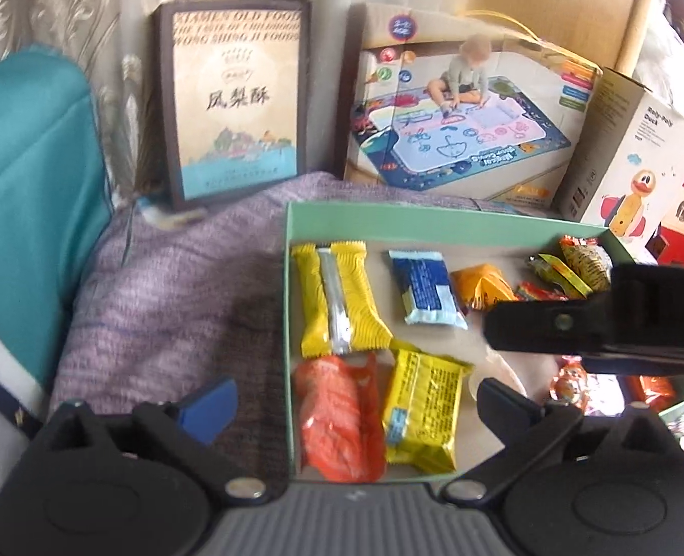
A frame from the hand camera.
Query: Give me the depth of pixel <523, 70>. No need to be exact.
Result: about 36 cm
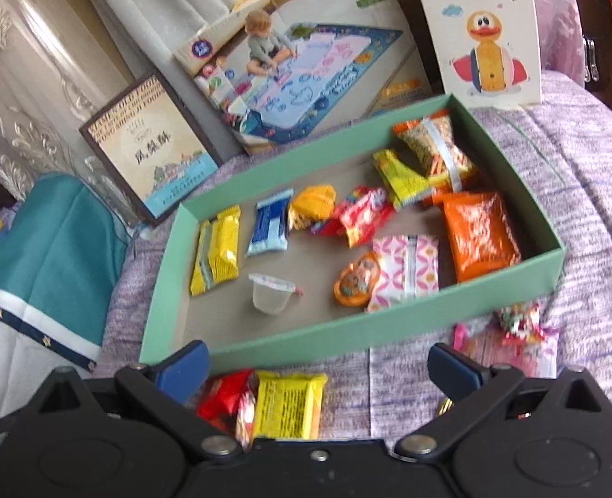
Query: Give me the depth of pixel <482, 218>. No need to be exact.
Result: about 26 cm
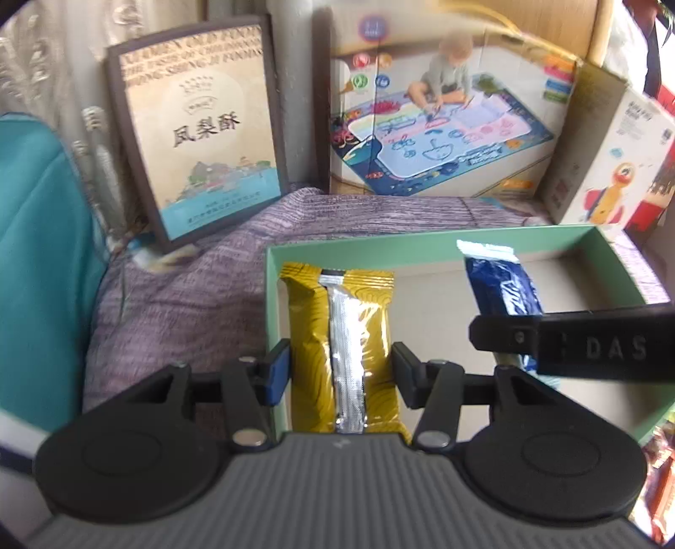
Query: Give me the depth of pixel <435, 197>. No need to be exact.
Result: about 39 cm
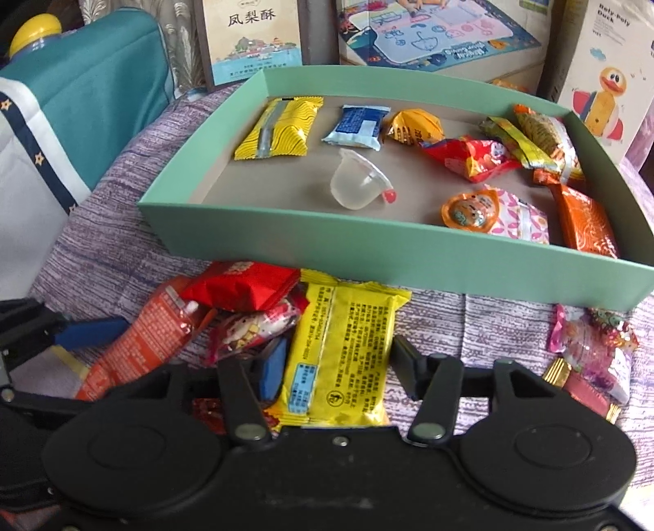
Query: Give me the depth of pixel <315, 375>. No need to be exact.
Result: about 14 cm
